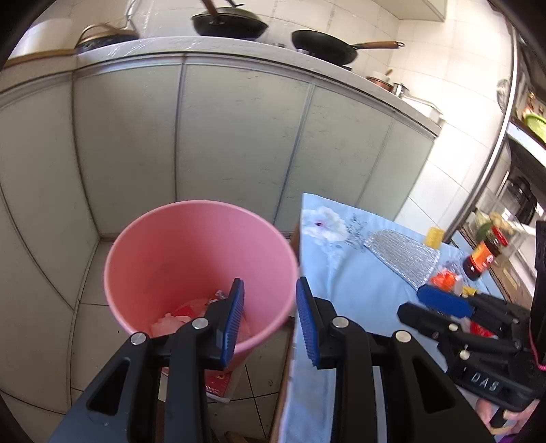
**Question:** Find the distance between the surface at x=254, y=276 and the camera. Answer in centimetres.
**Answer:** Estimated at 32.4cm.

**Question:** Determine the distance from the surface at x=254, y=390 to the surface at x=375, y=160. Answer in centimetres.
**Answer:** About 96.9cm.

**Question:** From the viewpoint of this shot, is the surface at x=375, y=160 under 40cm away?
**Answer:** no

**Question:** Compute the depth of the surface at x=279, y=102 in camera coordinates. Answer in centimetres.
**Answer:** It's about 55.9cm away.

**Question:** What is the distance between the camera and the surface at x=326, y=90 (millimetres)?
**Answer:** 554mm, roughly.

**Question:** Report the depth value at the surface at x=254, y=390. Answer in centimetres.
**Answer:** Close to 48.2cm.

